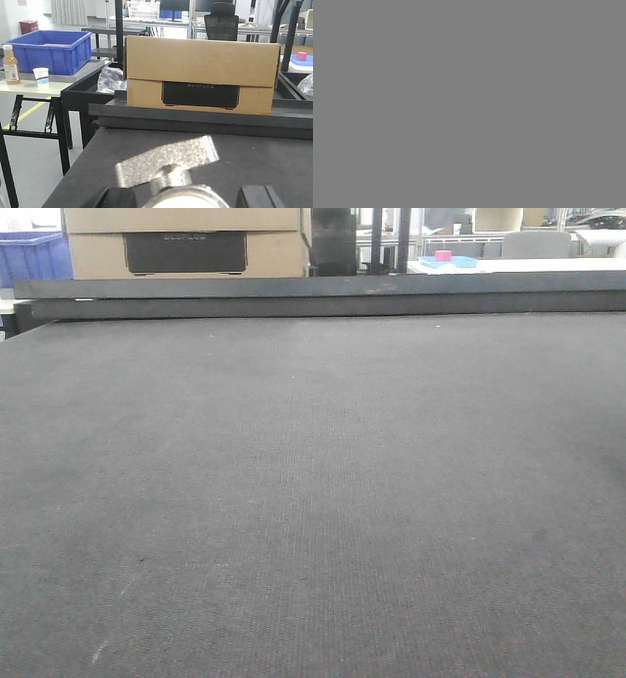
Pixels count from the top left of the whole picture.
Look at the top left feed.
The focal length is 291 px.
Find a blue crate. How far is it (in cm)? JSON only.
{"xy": [50, 49], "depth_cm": 140.2}
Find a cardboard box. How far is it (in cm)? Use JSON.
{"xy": [200, 73], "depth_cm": 87.9}
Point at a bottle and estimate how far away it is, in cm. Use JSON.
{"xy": [10, 64], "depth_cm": 135.7}
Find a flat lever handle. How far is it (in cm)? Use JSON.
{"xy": [168, 161], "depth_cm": 15.5}
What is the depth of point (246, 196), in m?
0.096
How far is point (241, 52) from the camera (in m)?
0.859
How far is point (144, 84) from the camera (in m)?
0.901
